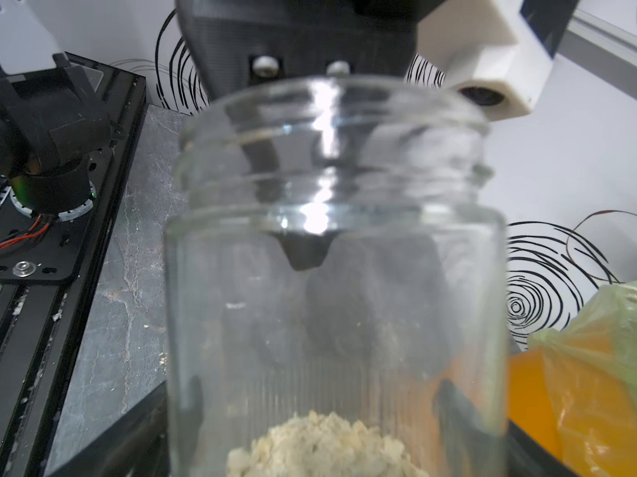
1. Tell me if the surface at (567, 413) is nearer to the camera than 30 cm.
yes
2. Is the surface at (499, 47) in front of the surface at (591, 115), as seen from the camera?
yes
3. Depth to the surface at (567, 351), please. Use cm.
~20.1 cm
4. In this picture, how far from the camera is the surface at (27, 236)? Use cm.
~25.7 cm
5. Estimate the distance from the camera to the surface at (555, 327). Use cm.
~53.5 cm
6. Depth estimate for the surface at (583, 299), please. Use cm.
~50.7 cm
